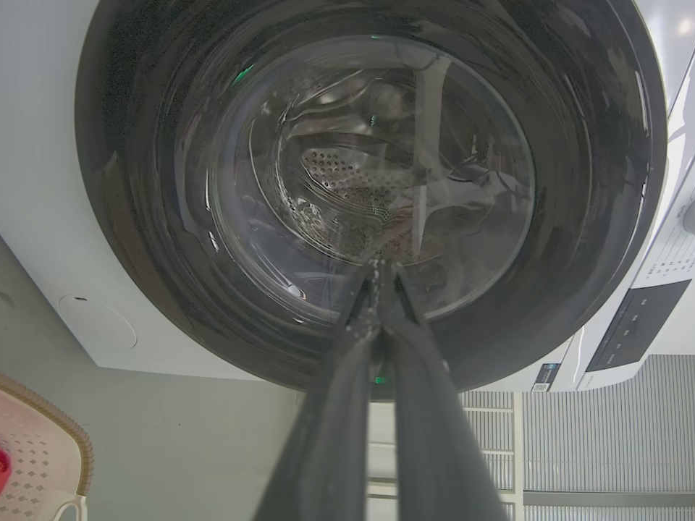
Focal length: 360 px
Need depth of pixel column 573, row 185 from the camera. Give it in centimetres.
It's roughly 28.5 cm from the lens.
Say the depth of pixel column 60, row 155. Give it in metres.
Close to 0.375 m.
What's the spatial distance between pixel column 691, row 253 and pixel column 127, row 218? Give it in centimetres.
I'd say 61.9 cm.
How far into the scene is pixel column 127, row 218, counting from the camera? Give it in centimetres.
The camera is 36.4 cm from pixel column 127, row 218.
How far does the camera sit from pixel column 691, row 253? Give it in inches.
Estimated at 14.5 in.
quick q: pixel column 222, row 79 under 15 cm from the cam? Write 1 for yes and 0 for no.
0
